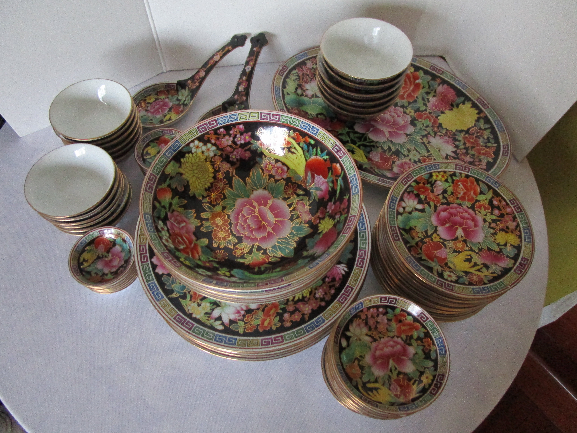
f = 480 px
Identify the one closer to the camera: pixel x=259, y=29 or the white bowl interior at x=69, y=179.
The white bowl interior at x=69, y=179 is nearer.

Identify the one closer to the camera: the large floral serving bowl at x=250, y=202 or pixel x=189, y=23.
The large floral serving bowl at x=250, y=202 is nearer.

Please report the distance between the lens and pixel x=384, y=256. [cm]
I'd say 52.9 cm.

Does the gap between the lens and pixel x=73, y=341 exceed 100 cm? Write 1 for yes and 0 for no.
0

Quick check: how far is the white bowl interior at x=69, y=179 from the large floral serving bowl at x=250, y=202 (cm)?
Around 21.3 cm.

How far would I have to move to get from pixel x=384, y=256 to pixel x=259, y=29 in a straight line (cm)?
Approximately 37.3 cm.

